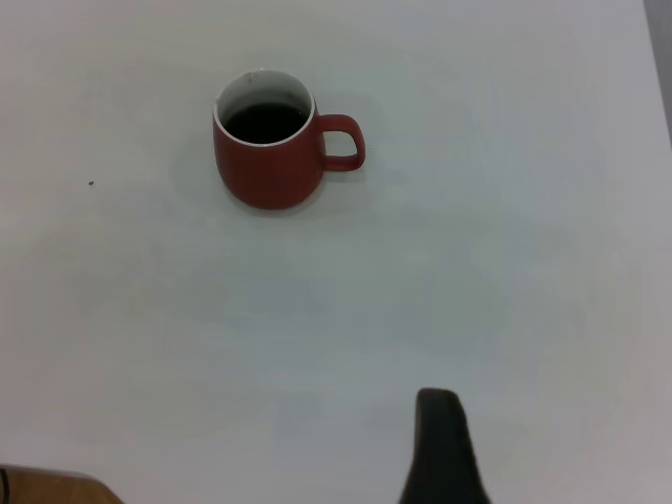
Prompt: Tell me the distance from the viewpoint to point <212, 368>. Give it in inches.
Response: Roughly 19 inches.

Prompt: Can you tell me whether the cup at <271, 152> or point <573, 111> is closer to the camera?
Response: The cup at <271, 152> sits closer.

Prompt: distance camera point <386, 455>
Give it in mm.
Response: Somewhere near 458 millimetres.

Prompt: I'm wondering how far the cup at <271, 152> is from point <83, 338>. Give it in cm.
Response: Somewhere around 20 centimetres.

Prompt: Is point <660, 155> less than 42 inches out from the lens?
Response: Yes

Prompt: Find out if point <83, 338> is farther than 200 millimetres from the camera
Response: Yes

